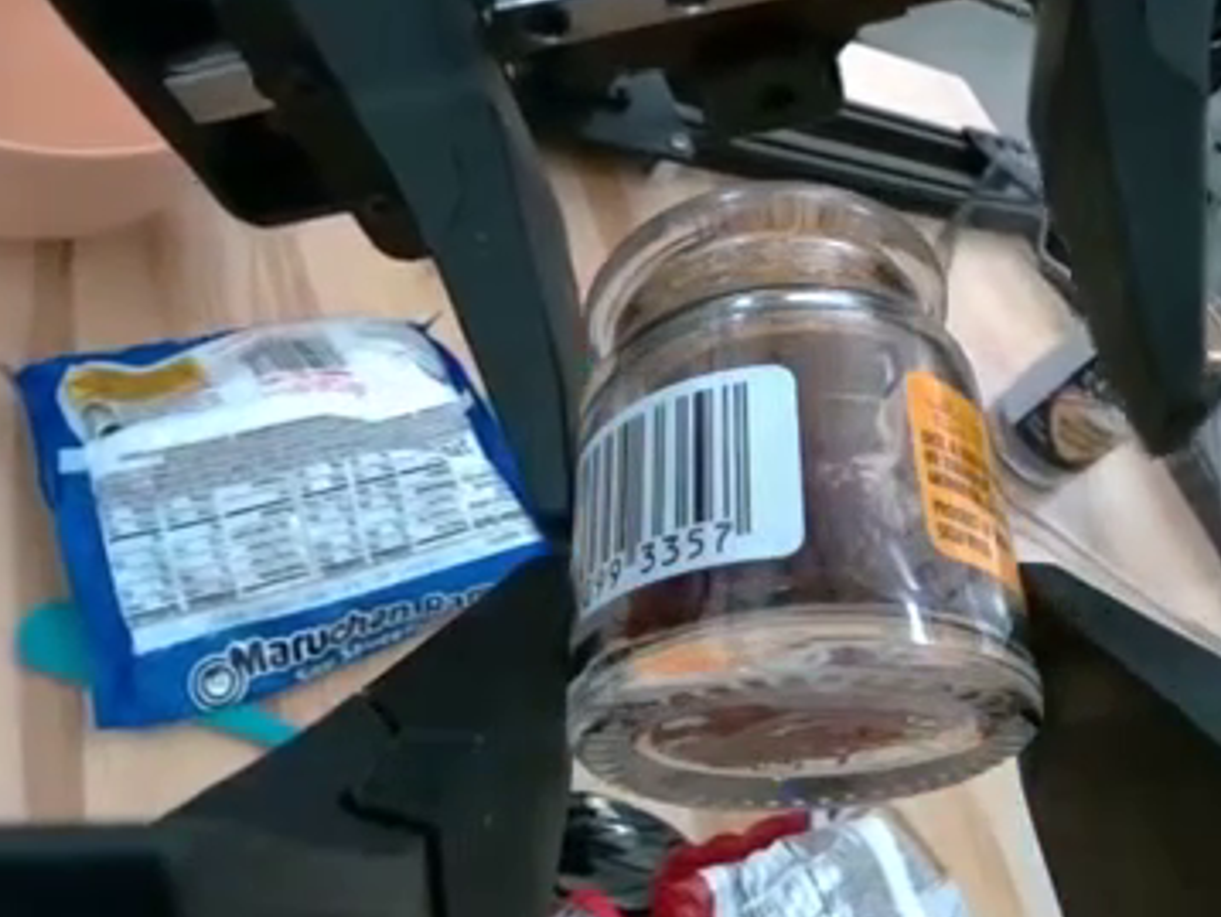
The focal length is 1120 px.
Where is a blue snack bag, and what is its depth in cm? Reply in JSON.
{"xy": [274, 465], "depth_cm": 31.8}
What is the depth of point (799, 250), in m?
0.10
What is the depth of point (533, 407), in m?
0.11
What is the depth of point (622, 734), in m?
0.08
